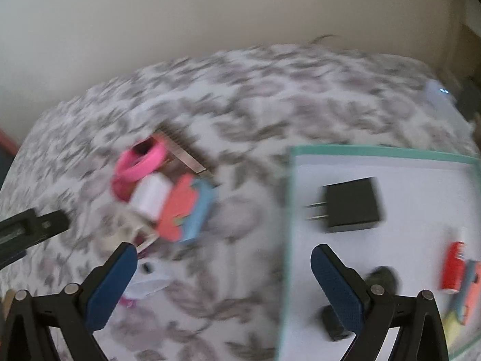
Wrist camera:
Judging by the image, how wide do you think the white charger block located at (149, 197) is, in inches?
1.3

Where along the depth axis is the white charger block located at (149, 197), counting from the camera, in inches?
7.7

